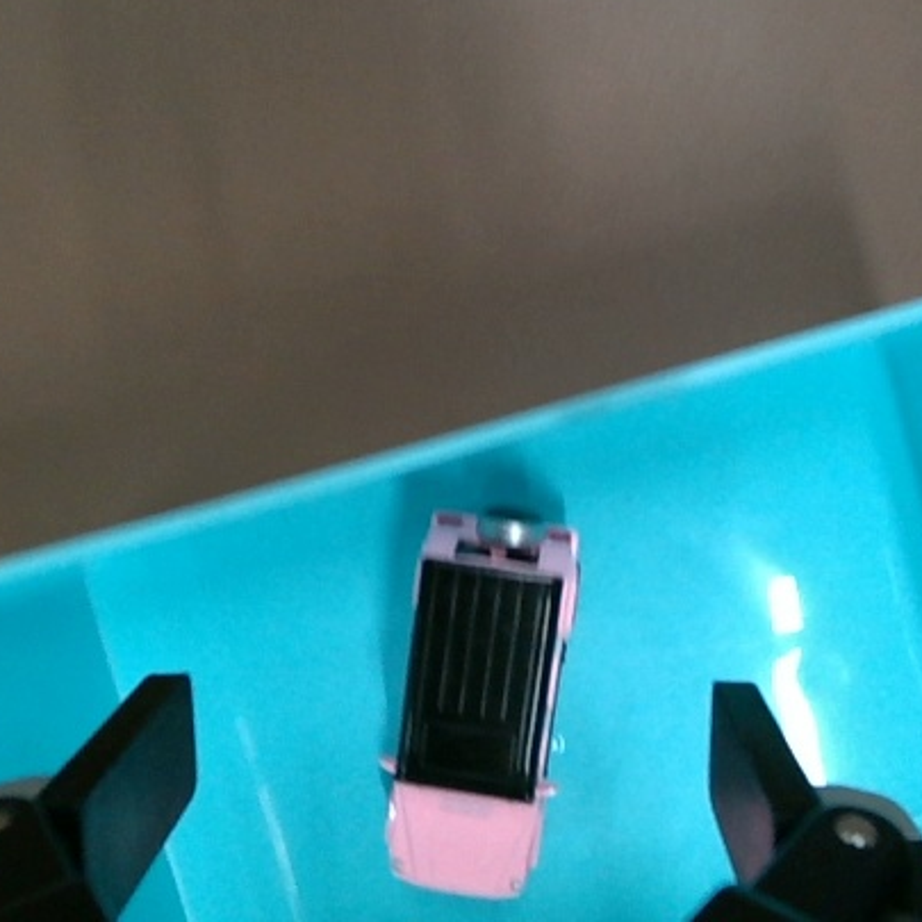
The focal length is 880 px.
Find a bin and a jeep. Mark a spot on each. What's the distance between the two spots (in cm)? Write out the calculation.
Bin: pixel (857, 511), depth ≈ 30.3 cm
Jeep: pixel (483, 706), depth ≈ 27.0 cm
Offset across the image ≈ 13.9 cm
Depth offset = 30.3 − 27.0 = 3.3 cm
Straight-line distance = √(offset across the image² + depth offset²) = √(13.9² + 3.3²) = 14.3 cm
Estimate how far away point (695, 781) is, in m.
0.311
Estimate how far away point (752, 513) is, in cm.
30.5
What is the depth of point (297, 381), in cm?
31.4
